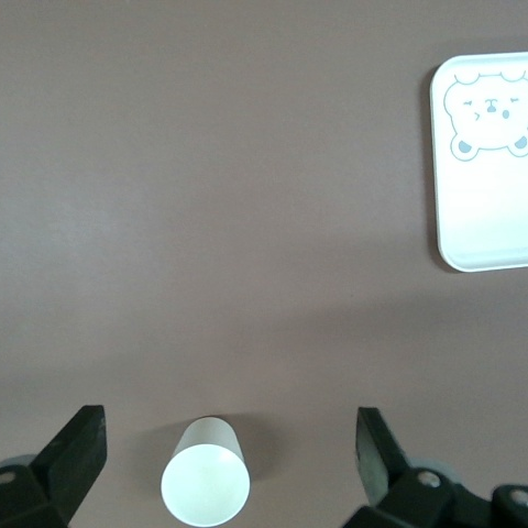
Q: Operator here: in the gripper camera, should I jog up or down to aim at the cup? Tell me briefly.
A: Direction: down.
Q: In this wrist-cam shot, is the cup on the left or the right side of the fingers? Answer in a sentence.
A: For the cup, it's left.
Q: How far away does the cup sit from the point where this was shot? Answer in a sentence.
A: The cup sits about 374mm away.
